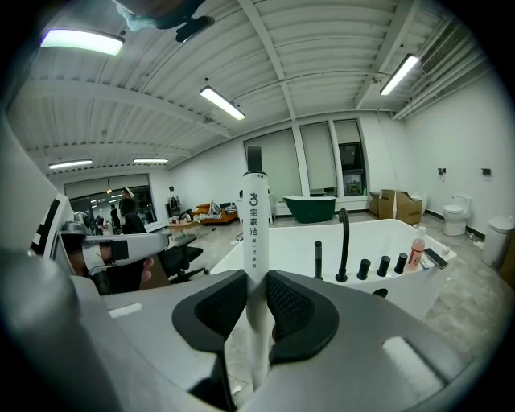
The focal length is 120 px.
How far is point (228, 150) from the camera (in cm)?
353.1
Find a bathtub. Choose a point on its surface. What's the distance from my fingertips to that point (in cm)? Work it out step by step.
Where the fingertips would meet: at (250, 263), depth ≈ 10.7 cm
Bathtub: at (306, 209), depth ≈ 246.6 cm
Forward = object depth - fingertip depth = 246.6 - 10.7 = 235.9 cm
Right of the fingertips ≈ 104.4 cm
Down from the fingertips ≈ 0.1 cm
Total distance = √(forward² + right² + down²) = √(235.9² + 104.4² + 0.1²) = 258.0 cm
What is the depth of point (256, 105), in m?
2.144
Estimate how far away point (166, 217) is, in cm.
445.0
